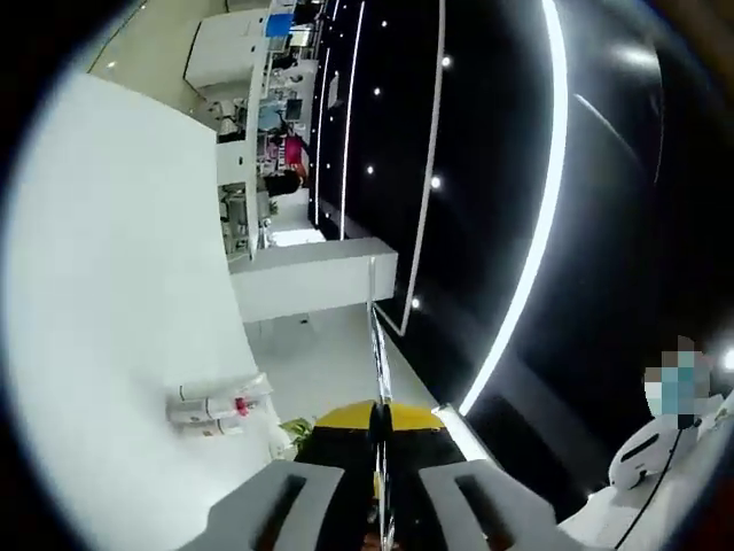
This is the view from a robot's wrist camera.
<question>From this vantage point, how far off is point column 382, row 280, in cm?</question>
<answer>Somewhere near 325.8 centimeters.</answer>
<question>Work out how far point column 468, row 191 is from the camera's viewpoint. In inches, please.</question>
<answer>Looks like 84.7 inches.</answer>
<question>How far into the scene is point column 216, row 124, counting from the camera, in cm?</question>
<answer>It's about 217.6 centimeters away.</answer>
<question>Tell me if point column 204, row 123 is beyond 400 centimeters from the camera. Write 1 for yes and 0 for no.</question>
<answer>0</answer>
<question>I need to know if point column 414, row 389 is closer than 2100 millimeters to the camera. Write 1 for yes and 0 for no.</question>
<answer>0</answer>
